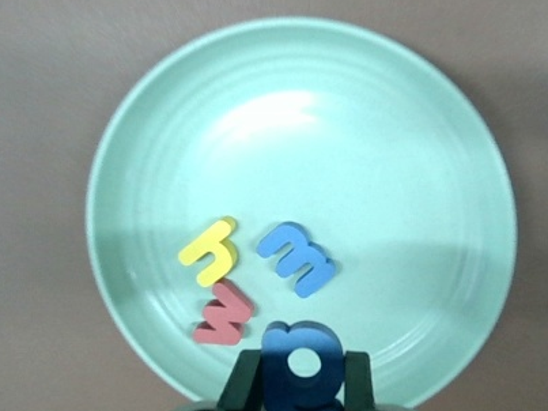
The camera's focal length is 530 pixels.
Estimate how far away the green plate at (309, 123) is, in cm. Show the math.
Actual size ≈ 19.6 cm
Edges: (87, 204), (514, 215)
Size in pixels = sqrt((514 - 87)^2 + (215 - 204)^2) = 427 px
Depth = focal length * actual size / size in pixels = 530 * 19.6 / 427 = 24.3 cm
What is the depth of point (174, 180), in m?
0.263
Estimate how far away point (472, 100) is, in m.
0.250
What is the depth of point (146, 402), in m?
0.300
